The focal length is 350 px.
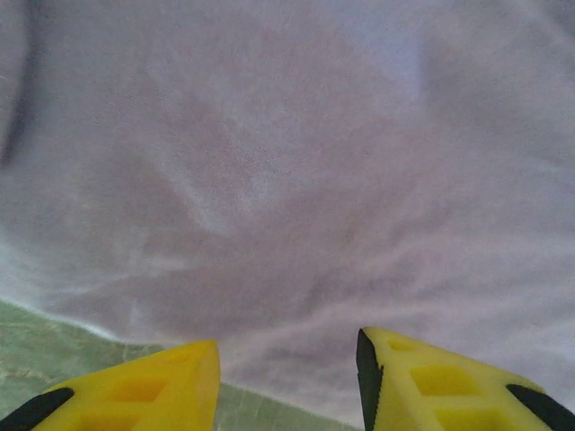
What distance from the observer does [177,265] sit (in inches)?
4.71

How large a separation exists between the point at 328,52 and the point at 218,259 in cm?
7.4

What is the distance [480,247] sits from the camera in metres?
0.125

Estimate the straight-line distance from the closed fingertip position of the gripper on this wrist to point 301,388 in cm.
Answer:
5.9

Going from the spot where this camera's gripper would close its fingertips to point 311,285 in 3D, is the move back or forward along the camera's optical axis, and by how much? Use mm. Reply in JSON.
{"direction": "forward", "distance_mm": 32}

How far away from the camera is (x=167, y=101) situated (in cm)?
10.3

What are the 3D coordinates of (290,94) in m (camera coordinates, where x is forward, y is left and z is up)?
(0.104, -0.002, 0.036)

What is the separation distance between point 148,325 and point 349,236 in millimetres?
78

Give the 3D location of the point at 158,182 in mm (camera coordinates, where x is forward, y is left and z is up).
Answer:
(110, 39, 11)

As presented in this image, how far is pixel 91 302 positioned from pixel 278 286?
65 mm

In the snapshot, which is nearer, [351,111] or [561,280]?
[351,111]

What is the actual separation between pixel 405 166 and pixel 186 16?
79 millimetres

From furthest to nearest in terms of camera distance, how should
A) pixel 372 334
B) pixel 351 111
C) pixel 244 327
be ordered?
pixel 244 327
pixel 351 111
pixel 372 334

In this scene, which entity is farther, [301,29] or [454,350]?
[454,350]

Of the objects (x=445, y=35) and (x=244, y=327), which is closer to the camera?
(x=445, y=35)

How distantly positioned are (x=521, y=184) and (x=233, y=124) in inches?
3.86

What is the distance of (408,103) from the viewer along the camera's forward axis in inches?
4.23

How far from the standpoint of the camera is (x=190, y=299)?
0.124 meters

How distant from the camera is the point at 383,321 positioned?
133 mm

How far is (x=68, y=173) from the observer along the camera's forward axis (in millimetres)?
107

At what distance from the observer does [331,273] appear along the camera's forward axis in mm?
125

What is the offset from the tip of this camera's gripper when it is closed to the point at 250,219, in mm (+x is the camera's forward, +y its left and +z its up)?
(22, 12, 34)

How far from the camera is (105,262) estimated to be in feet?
0.386

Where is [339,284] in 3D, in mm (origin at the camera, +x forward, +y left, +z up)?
(126, -20, -24)

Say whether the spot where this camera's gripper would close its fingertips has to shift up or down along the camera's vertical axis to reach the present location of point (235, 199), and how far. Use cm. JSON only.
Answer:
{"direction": "up", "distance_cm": 4.0}

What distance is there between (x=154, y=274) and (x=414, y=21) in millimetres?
113

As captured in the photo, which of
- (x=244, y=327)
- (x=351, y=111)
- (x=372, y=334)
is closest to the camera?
(x=372, y=334)
